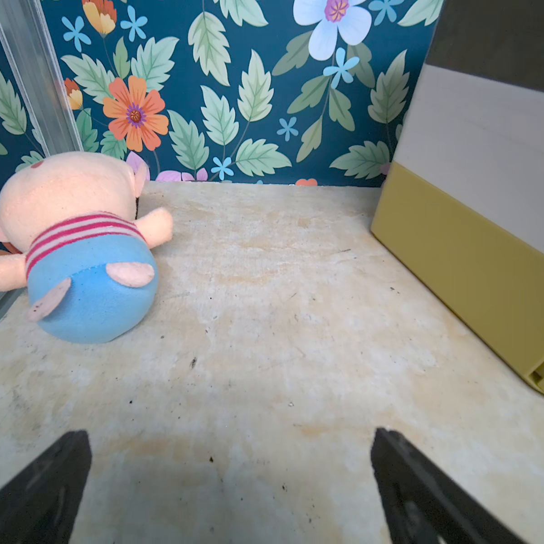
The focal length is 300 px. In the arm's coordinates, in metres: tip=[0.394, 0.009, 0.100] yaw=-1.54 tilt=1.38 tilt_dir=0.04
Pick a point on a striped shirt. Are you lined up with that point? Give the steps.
Striped shirt: at (101, 223)
Going straight down, the gripper lands at: (237, 533)
Error right in the picture ≈ -0.098 m
Error up in the picture ≈ 0.147 m
Picture right, in the arm's axes = (cos(yaw), sin(yaw)) = (cos(-1.54), sin(-1.54)) = (0.031, -1.000)
Picture up, in the arm's axes = (-sin(yaw), cos(yaw)) = (1.000, 0.031)
Move = error right * picture right + error up * picture up = -0.098 * (0.031, -1.000) + 0.147 * (1.000, 0.031) = (0.144, 0.103) m
Goal = tip + move = (0.394, 0.009) + (0.144, 0.103) = (0.538, 0.112) m
Length of the move = sqrt(0.144^2 + 0.103^2) = 0.177 m
Lined up (within 0.02 m)? 0.177 >= 0.02, so no
